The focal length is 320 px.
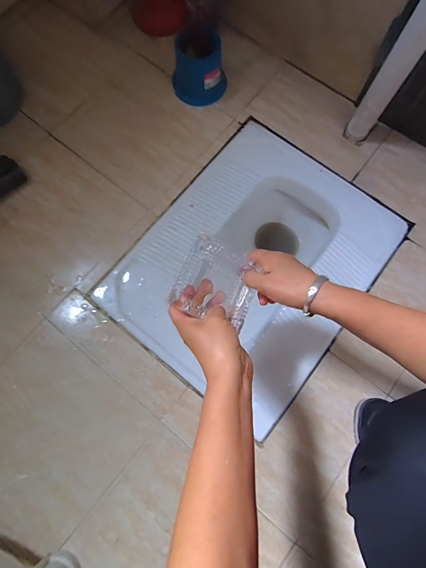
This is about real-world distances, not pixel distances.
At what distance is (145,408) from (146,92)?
707mm

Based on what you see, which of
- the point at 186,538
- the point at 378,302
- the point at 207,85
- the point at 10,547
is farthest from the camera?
the point at 207,85

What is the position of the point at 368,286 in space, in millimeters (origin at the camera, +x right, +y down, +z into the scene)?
(319, 5, 648)

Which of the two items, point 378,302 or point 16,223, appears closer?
point 378,302

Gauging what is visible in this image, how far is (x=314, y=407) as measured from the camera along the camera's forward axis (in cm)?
58.9

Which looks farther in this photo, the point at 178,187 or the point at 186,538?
the point at 178,187

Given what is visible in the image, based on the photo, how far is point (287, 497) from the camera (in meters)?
0.547

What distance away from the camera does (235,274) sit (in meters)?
0.437

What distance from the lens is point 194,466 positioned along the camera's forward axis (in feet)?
0.954

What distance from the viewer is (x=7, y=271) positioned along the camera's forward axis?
0.646m

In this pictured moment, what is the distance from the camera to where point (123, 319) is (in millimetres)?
630

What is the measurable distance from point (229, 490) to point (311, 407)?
1.192ft

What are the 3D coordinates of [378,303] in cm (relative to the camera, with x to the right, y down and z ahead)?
(17.7, 2.1, 33.9)

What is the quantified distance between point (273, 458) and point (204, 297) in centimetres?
34.7

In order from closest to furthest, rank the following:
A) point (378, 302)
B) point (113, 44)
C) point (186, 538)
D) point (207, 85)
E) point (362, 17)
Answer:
point (186, 538), point (378, 302), point (362, 17), point (207, 85), point (113, 44)

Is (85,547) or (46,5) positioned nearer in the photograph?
(85,547)

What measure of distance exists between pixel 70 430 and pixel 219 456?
409mm

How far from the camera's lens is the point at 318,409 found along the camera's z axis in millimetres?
587

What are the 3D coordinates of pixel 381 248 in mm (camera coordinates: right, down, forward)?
(357, -75, 670)

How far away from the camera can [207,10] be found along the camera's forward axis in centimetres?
60.8

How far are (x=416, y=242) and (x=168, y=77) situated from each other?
675mm

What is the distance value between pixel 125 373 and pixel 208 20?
70.1cm

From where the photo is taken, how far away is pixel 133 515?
21.20 inches
